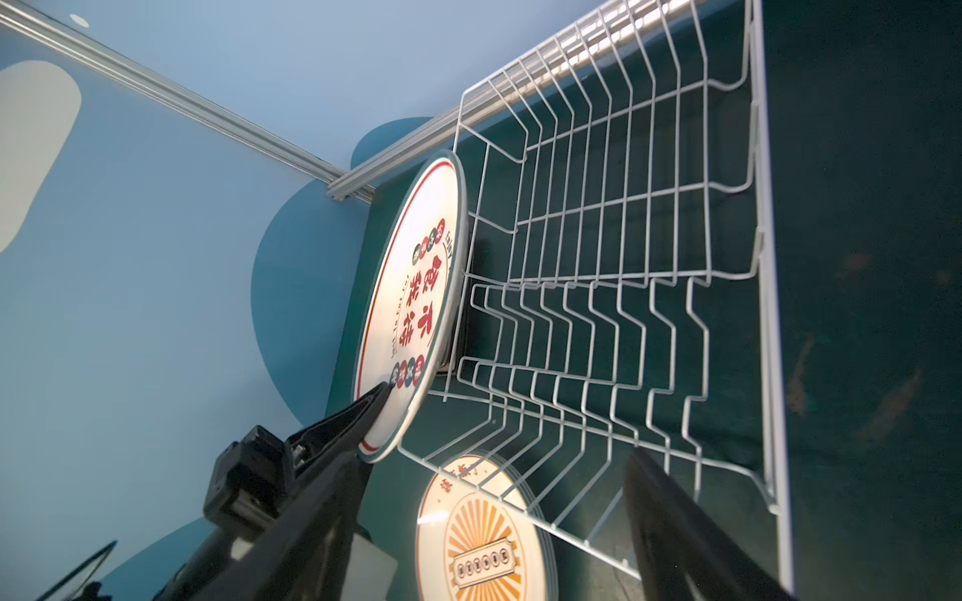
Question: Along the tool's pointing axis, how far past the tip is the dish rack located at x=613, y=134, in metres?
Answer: 0.379 m

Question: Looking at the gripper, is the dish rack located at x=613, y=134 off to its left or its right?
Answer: Right

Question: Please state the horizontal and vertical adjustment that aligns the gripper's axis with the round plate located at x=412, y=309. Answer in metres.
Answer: Left by 0.059 m, down by 0.054 m

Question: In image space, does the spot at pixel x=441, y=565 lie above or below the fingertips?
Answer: Below

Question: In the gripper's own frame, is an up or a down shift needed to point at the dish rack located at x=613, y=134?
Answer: Up

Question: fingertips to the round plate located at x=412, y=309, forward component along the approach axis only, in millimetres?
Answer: 174 mm

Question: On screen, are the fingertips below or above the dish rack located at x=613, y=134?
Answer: Below

